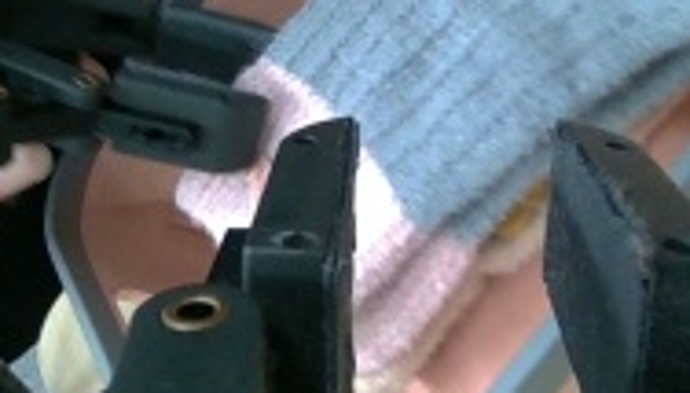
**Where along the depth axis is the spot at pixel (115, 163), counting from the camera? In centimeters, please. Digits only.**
29.2

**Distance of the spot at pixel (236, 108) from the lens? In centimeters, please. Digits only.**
21.1

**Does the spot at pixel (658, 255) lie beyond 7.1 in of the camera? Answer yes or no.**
No

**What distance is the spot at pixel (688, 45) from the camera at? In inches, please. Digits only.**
7.2

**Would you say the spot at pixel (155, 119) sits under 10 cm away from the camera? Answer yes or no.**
No

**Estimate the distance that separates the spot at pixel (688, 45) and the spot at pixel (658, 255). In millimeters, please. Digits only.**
129

